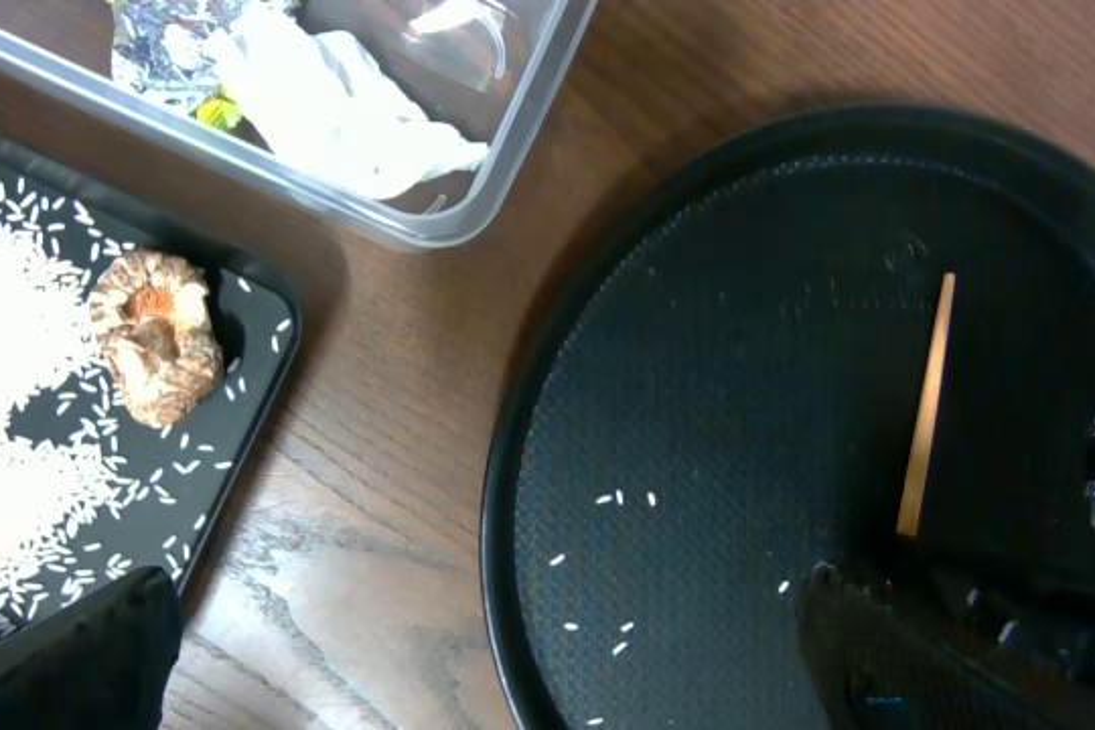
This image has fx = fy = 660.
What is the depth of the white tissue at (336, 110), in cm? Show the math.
Real span ≈ 5.1 cm
Endpoints: (292, 165), (375, 63)
Span in pixels = √((375 - 292)² + (165 - 63)²) = 132 px
Depth = focal length × real span / span in pixels = 660 × 5.1 / 132 = 25.5 cm
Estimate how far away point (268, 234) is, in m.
0.265
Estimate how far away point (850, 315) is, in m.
0.293
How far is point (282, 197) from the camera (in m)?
0.266
